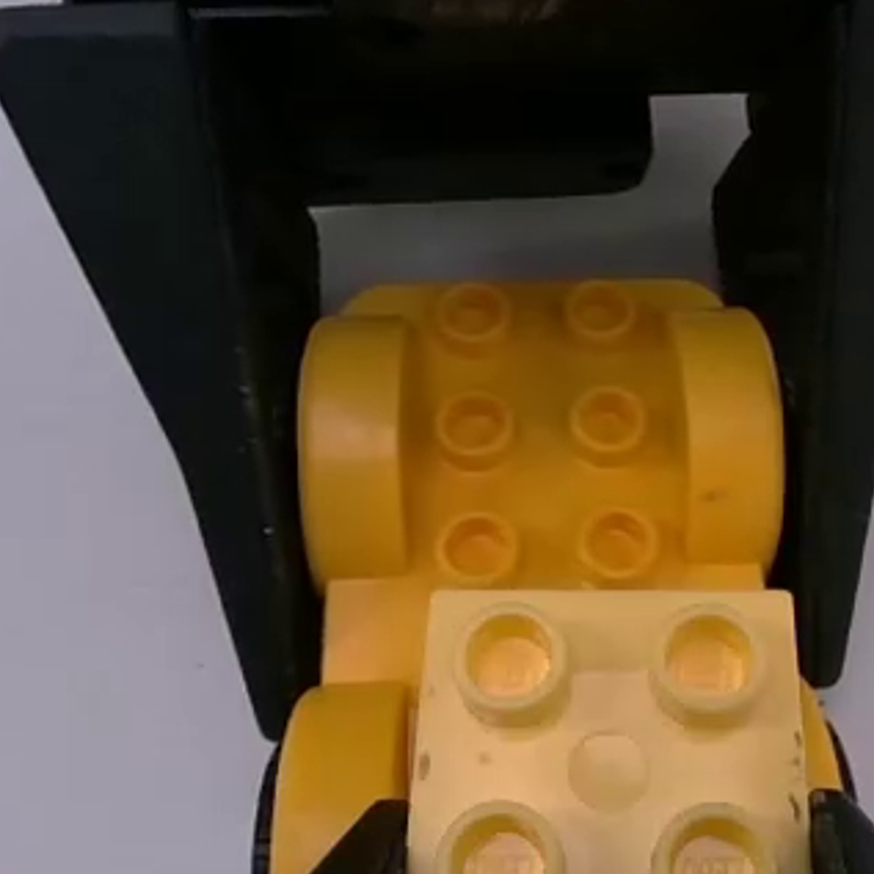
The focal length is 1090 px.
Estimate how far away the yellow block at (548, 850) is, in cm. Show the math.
Actual span ≈ 3.2 cm
Edge pixels: (409, 850), (806, 850)
Span in the image = 806 − 409 = 397 px
Depth = focal length × actual span / span in the image = 1090 × 3.2 / 397 = 8.8 cm
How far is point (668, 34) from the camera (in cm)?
11.6
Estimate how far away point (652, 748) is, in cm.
9.0
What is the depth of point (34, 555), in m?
0.151
